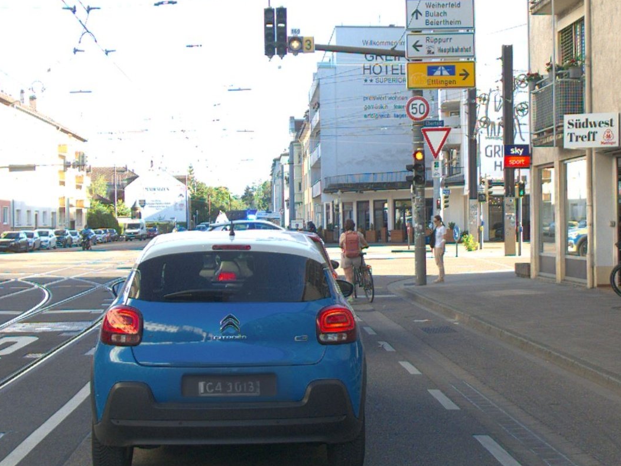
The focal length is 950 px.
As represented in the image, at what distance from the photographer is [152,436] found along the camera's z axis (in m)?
5.40

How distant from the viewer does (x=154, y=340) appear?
560cm

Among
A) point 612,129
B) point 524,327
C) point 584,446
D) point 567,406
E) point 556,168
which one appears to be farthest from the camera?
point 556,168

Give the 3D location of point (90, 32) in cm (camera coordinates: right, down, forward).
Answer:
(-452, -392, 1969)

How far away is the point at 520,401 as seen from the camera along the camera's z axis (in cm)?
857

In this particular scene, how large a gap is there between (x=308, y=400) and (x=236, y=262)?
0.96m

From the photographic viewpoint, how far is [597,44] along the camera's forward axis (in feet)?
61.1

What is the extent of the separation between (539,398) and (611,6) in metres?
11.5

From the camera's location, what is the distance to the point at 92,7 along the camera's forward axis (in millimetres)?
18211

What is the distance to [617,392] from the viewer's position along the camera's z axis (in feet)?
28.4

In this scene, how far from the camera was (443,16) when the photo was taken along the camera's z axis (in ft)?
75.9

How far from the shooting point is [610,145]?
1753cm

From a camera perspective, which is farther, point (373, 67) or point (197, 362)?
point (373, 67)

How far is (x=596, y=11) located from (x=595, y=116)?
2.36 metres

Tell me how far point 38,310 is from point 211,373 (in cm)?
1297

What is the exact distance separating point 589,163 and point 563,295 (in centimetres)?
297

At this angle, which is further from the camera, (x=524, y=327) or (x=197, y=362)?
(x=524, y=327)

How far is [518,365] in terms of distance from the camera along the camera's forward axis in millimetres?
10439

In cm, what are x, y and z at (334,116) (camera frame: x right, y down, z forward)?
(184, -865, 7410)

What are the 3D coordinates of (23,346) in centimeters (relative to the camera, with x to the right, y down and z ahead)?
(-366, 138, 1232)

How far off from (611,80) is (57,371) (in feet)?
39.7

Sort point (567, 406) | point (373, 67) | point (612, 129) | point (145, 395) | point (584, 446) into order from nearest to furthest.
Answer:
point (145, 395) → point (584, 446) → point (567, 406) → point (612, 129) → point (373, 67)

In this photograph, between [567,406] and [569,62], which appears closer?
[567,406]
